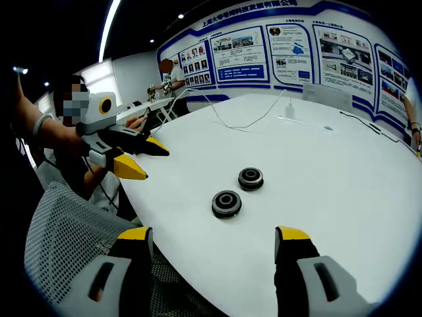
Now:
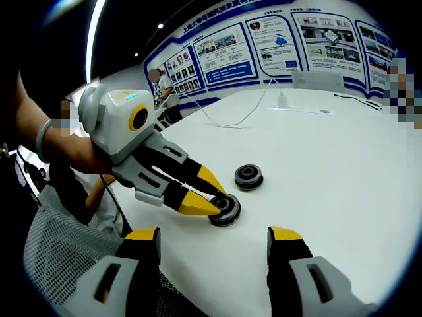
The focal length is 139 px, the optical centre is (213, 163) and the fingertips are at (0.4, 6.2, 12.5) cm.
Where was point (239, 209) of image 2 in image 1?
[240, 205]
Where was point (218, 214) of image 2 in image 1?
[221, 207]
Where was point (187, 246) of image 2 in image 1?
[188, 232]
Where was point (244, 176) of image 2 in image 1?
[248, 177]
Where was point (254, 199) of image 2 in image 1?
[254, 199]
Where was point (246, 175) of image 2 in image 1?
[249, 177]
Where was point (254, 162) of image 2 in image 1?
[256, 166]
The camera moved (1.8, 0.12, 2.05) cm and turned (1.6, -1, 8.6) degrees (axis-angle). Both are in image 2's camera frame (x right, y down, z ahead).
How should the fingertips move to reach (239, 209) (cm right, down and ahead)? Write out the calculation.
Same point in image 1: (240, 205)
Lens distortion: small
Corrected for the turn = (240, 205) rotated by (-1.6, 1, -8.6) degrees = (249, 205)
Parallax in x = 249 - 239 = 10 px
Pixels from centre = 249 - 213 = 36 px
Depth = (focal length * move right - pixels from centre * move ahead) / parallax = (139 * 1.8 - 36 * 2.05) / 10 = (250.2 - 73.8) / 10 = 176.4 / 10 = 17.6 cm
Right of the camera ~ 3.5 cm
Down from the camera ~ 6.1 cm
From the fingertips = (right, down, depth) - fingertips = (3.5, 6.1, 17.6) - (0.4, 6.2, 12.5) = (3.1, -0.1, 5.1) cm
Would the fingertips close on that exact spot? no
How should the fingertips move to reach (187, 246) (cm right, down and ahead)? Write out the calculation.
Same point in image 1: (188, 232)
Lens distortion: too large to triangulate
Estimated depth ~ 15.1 cm
Right of the camera ~ -3.3 cm
Down from the camera ~ 10.5 cm
From the fingertips = (right, down, depth) - fingertips = (-3.3, 10.5, 15.1) - (0.4, 6.2, 12.5) = (-3.7, 4.3, 2.6) cm
Would the fingertips close on that exact spot? no
